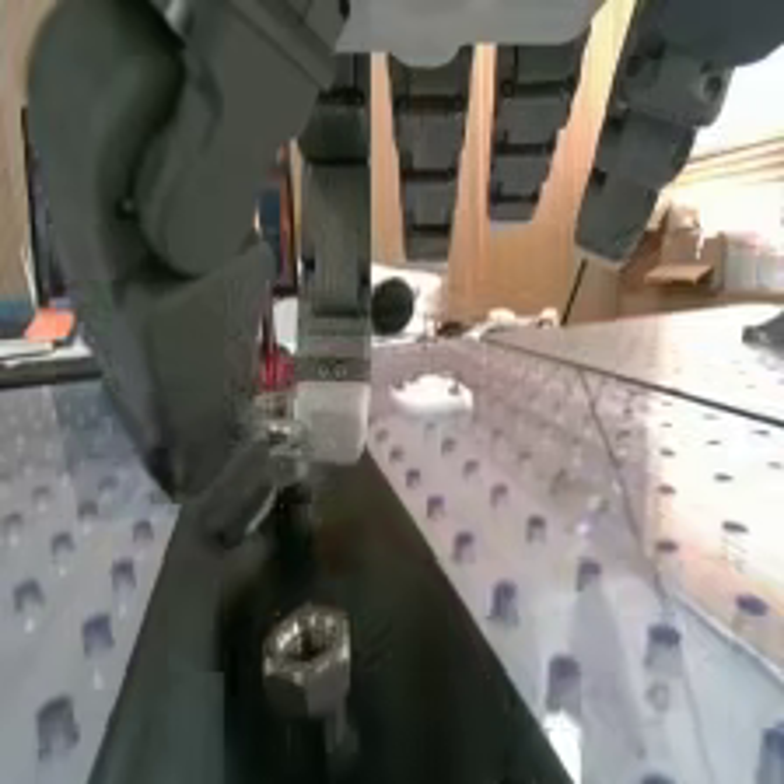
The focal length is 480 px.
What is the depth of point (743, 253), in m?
2.519
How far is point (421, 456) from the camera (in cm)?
20.7
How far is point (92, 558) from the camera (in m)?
0.149
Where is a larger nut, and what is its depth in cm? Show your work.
Location: (306, 666)
Endpoints: (264, 661), (348, 661)
Apparent size = 348 - 264 = 84 px
True size: about 1.3 cm
Depth = focal length * true size / apparent size = 480 * 1.3 / 84 = 7.4 cm
